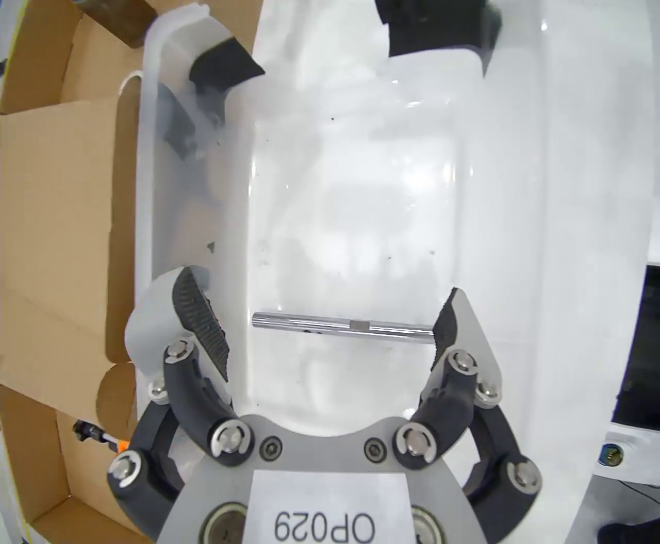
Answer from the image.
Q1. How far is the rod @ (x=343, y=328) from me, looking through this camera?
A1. 8.0 inches

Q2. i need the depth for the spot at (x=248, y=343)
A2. 8.9 inches

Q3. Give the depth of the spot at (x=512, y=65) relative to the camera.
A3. 6.4 inches

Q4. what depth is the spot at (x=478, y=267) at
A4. 6.9 inches

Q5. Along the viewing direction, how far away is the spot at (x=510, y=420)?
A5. 6.8 inches

